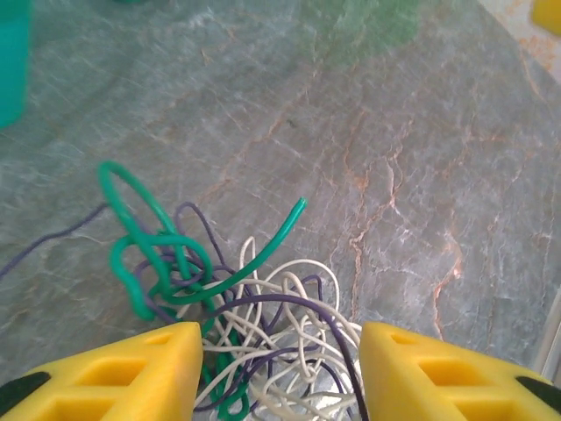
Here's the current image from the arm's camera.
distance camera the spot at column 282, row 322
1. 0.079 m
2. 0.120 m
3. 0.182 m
3
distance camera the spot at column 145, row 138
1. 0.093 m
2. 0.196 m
2
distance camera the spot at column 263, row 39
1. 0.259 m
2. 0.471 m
1
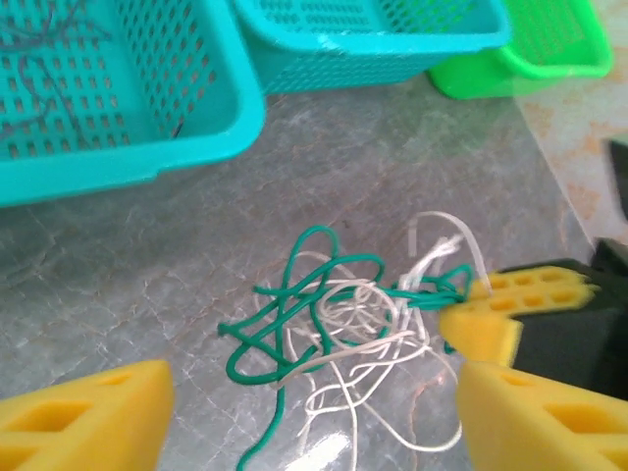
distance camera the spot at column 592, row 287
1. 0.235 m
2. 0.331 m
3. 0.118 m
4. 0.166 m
4
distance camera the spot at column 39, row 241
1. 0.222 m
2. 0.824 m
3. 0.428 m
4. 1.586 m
1
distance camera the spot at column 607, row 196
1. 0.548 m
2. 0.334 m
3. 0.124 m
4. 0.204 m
1
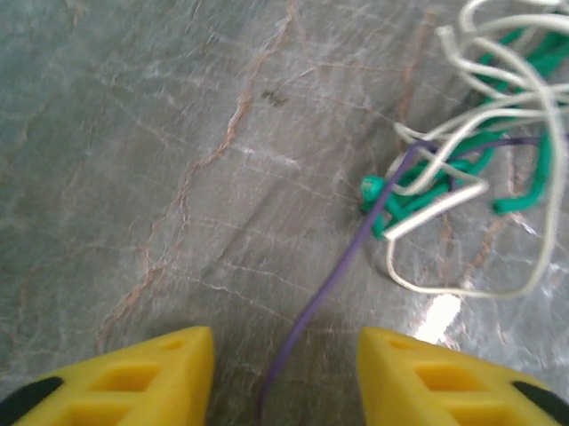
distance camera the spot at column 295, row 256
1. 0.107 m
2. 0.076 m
1
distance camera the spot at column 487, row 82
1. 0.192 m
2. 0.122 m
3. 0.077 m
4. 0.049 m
2
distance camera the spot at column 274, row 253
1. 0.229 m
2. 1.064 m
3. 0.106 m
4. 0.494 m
3
